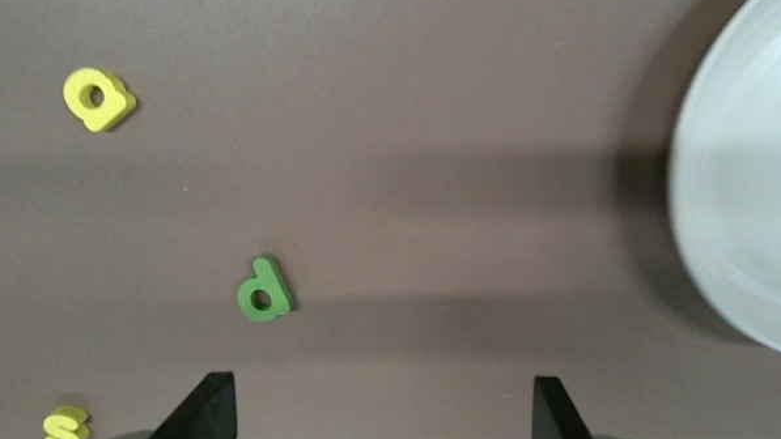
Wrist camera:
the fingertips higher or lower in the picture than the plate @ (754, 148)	lower
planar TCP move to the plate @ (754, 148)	right: 16.4cm, then up: 7.7cm
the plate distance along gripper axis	7.4cm
